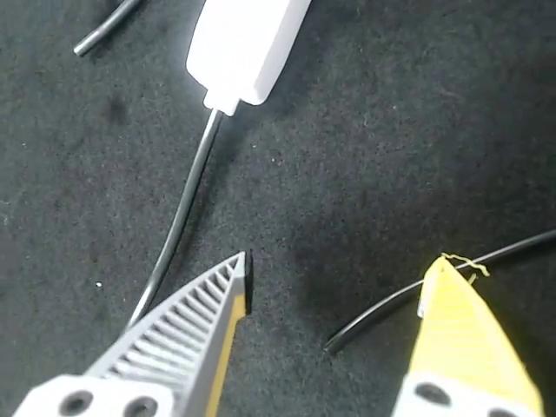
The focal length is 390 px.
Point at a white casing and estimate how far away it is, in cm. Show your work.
Location: (244, 38)
Edges: (196, 28), (284, 63)
Apparent size = √((284 − 196)² + (63 − 28)²) = 95 px
Real size ≈ 3.3 cm
Distance = focal length × real size ÷ apparent size = 390 × 3.3 ÷ 95 = 13.5 cm
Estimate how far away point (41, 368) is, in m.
0.17
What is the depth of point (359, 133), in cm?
13.5
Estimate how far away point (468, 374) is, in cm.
8.0
